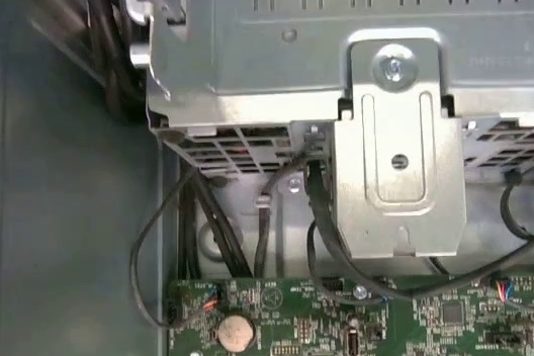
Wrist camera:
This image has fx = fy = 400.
In the photo, the silver metal cage appears, relative to the small round battery, more to the right.
Relative to the small round battery, the silver metal cage in camera depth is closer.
Vertical direction in the photo, the small round battery to the silver metal cage: up.
